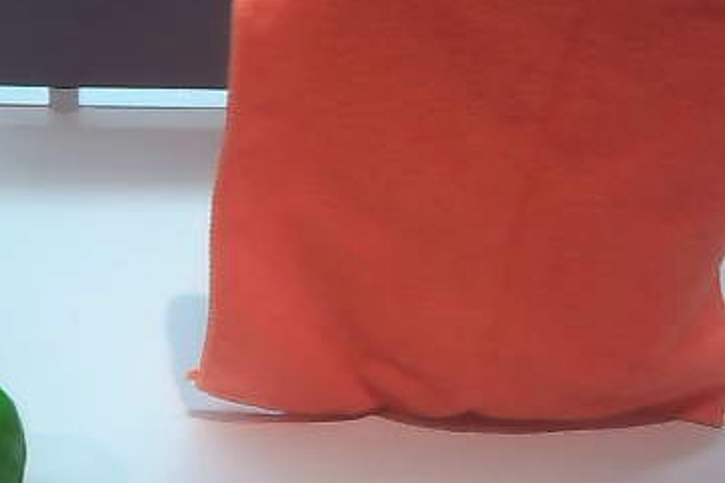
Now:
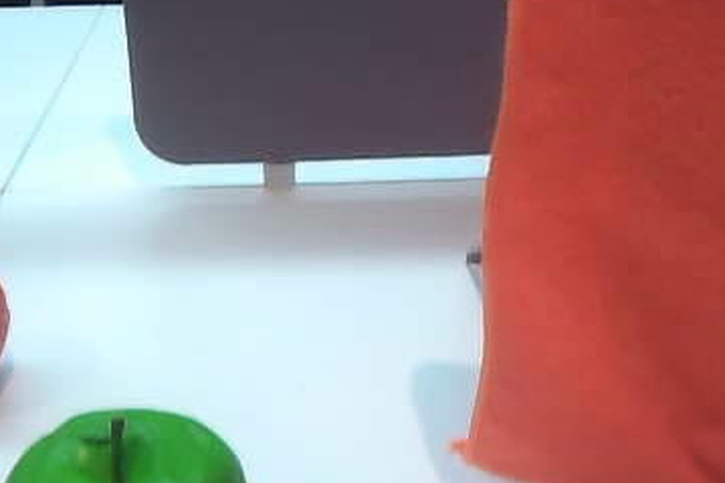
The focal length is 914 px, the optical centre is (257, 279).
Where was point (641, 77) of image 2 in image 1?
[328, 115]
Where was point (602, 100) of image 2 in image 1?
[300, 130]
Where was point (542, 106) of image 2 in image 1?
[255, 133]
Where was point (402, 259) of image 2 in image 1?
[170, 192]
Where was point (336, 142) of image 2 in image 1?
[116, 72]
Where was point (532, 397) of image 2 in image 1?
[246, 343]
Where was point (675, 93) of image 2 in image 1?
[352, 128]
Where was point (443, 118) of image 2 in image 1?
[213, 55]
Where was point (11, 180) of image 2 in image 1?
out of view
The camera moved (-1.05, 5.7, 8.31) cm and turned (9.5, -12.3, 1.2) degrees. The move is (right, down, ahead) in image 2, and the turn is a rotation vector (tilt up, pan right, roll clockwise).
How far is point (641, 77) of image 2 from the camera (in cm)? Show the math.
In image 1: (328, 115)
Lens distortion: small
Without the rotation = (328, 115) rotated by (-9.5, 12.3, -1.2) degrees = (527, 262)
Parallax in y = 262 - 77 = 185 px
Pixels from centre = 262 - 279 = -17 px
Depth = (focal length * move down - pixels from centre * move ahead) / parallax = (914 * 5.7 - (-17) * 8.31) / 185 = (5209.8 - (-141.27)) / 185 = 5351.07 / 185 = 28.9 cm
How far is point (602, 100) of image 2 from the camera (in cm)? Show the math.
In image 1: (300, 130)
Lens distortion: small
Without the rotation = (300, 130) rotated by (-9.5, 12.3, -1.2) degrees = (499, 278)
Parallax in y = 278 - 100 = 178 px
Pixels from centre = 278 - 279 = -1 px
Depth = (focal length * move down - pixels from centre * move ahead) / parallax = (914 * 5.7 - (-1) * 8.31) / 178 = (5209.8 - (-8.31)) / 178 = 5218.11 / 178 = 29.3 cm
